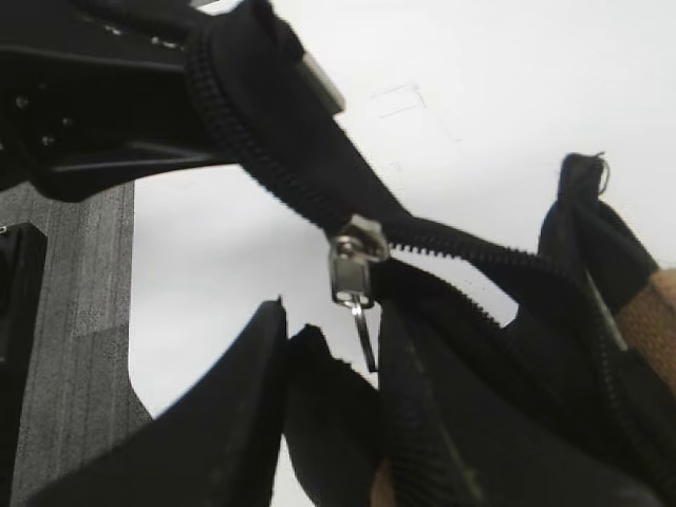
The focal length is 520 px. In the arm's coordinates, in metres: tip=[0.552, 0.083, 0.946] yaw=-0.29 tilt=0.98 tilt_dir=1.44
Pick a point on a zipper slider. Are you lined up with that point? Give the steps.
Zipper slider: at (360, 243)
Spot straight below the gripper: (408, 454)
Gap right in the picture ≈ 0.012 m (measured in the arm's xy plane; from this camera angle, the point appears left of the landing spot)
Gap up in the picture ≈ 0.004 m
Picture right, in the arm's axes = (cos(yaw), sin(yaw)) = (cos(-0.29), sin(-0.29)) = (0.958, -0.286)
Picture up, in the arm's axes = (-sin(yaw), cos(yaw)) = (0.286, 0.958)
Move = gap right * picture right + gap up * picture up = 0.012 * (0.958, -0.286) + 0.004 * (0.286, 0.958) = (0.013, 0.000) m
Target = tip + move = (0.552, 0.083) + (0.013, 0.000) = (0.565, 0.083) m
Length of the move = sqrt(0.013^2 + 0.000^2) = 0.013 m
Lined up (within 0.02 m)? 0.013 < 0.02, so yes
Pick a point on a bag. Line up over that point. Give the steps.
Bag: at (547, 409)
Spot straight below the gripper: (408, 454)
Gap right in the picture ≈ 0.044 m
Gap up in the picture ≈ -0.017 m (measured in the arm's xy plane; from this camera angle, the point appears above the landing spot)
Picture right, in the arm's axes = (cos(yaw), sin(yaw)) = (cos(-0.29), sin(-0.29)) = (0.958, -0.286)
Picture up, in the arm's axes = (-sin(yaw), cos(yaw)) = (0.286, 0.958)
Move = gap right * picture right + gap up * picture up = 0.044 * (0.958, -0.286) + (-0.017) * (0.286, 0.958) = (0.037, -0.029) m
Target = tip + move = (0.552, 0.083) + (0.037, -0.029) = (0.589, 0.054) m
Length of the move = sqrt(0.037^2 + (-0.029)^2) = 0.047 m
Lined up already (within 0.02 m)? 0.047 >= 0.02, so no
